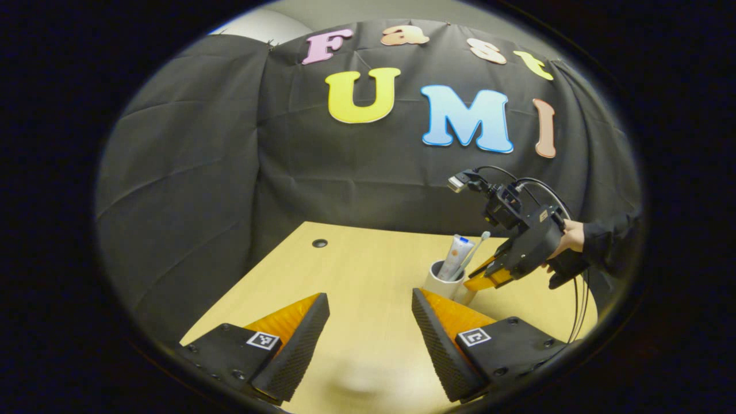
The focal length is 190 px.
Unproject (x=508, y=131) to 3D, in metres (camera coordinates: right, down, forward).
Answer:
(0.613, -0.387, 0.551)

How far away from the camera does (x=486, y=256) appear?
0.57 m

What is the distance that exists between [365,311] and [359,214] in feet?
1.76

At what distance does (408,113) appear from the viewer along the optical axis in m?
0.67

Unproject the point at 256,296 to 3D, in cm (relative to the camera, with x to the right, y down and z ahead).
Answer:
(-31.5, 27.8, 38.4)

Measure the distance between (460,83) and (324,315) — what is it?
3.217 ft

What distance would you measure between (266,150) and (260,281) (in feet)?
2.45

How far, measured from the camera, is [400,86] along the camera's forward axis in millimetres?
633

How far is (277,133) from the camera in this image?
2.558 ft

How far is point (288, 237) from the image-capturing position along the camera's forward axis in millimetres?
710

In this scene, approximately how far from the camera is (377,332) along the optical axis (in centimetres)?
32.3

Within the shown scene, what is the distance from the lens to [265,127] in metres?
0.78

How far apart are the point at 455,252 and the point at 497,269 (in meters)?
0.11

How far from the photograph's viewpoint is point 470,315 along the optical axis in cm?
8.7

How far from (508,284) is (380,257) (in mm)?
459

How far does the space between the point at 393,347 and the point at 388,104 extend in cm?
94.0

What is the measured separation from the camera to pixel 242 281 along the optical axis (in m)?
0.43

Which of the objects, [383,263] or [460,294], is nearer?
[460,294]

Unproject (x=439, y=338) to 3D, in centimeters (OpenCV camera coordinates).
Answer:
(3.9, 8.0, 7.0)

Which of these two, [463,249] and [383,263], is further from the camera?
[383,263]

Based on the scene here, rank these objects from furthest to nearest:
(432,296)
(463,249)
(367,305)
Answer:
(367,305) → (463,249) → (432,296)

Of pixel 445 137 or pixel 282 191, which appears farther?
pixel 282 191

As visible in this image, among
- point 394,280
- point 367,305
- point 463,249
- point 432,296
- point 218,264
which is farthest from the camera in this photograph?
point 218,264
